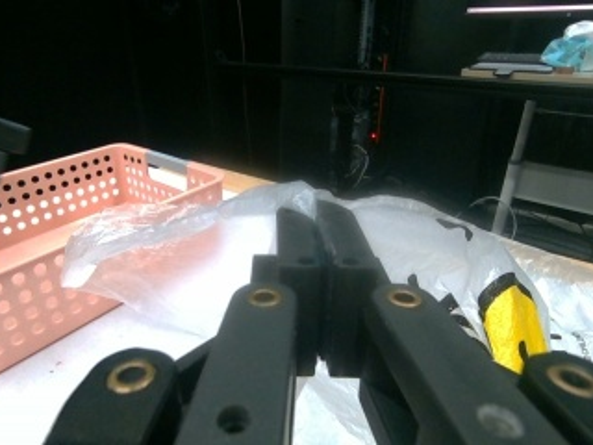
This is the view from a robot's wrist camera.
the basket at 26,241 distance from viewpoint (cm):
45.3
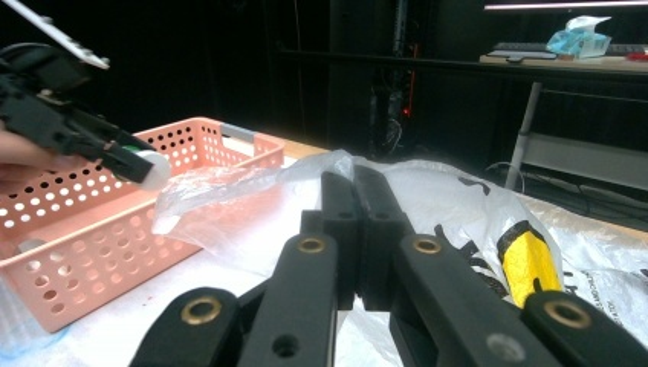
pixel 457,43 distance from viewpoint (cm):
179.0
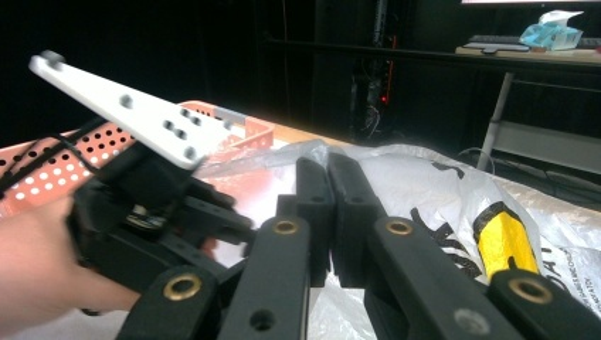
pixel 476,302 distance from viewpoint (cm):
5.2
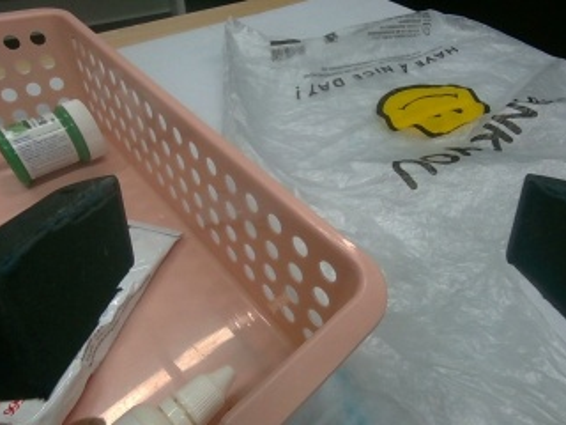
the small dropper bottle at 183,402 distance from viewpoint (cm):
14.7
